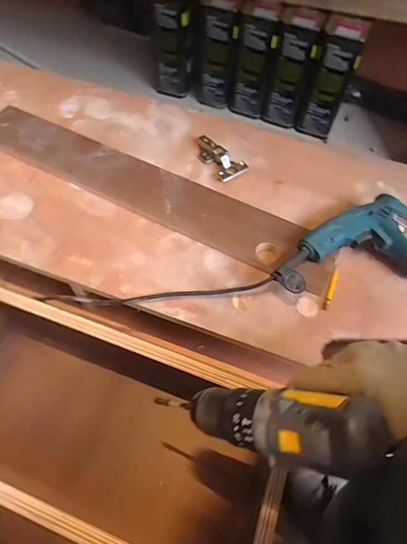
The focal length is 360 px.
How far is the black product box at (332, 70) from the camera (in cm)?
86.8
